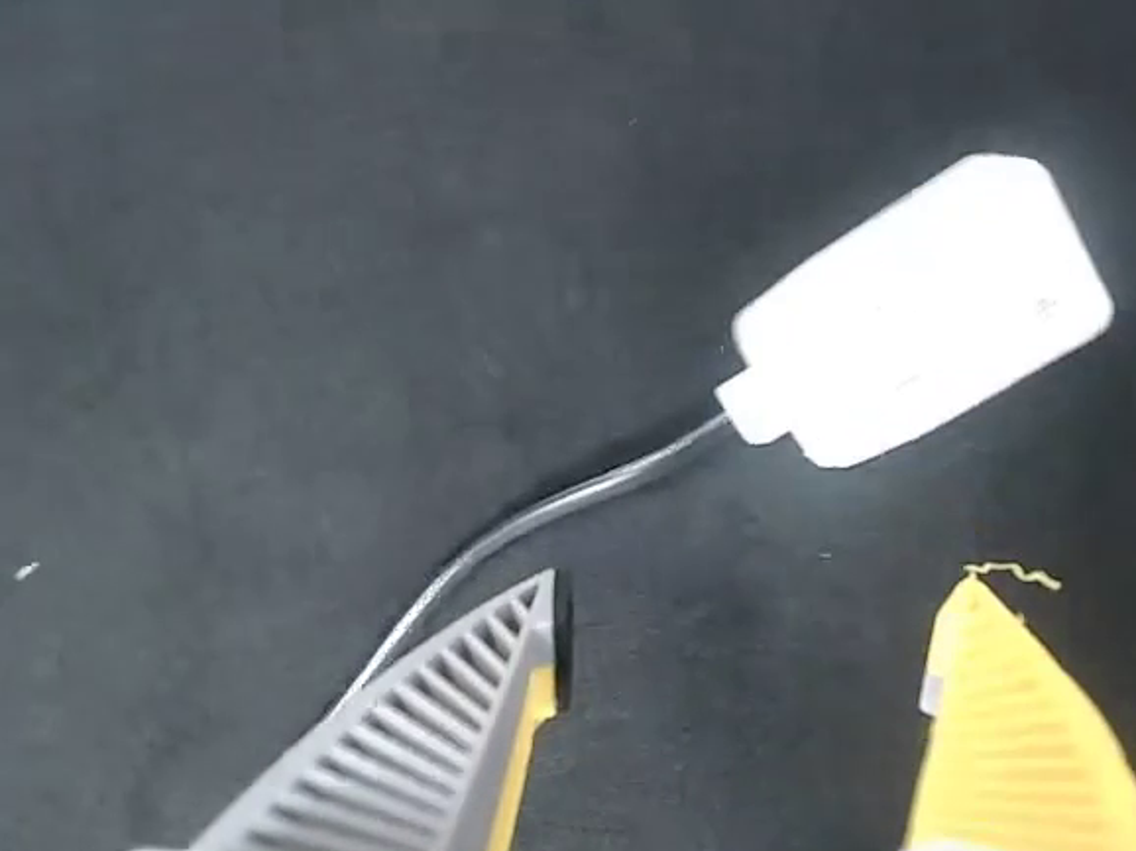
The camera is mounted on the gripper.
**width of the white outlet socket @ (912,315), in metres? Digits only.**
0.033

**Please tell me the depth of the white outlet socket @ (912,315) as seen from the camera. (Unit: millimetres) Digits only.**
132

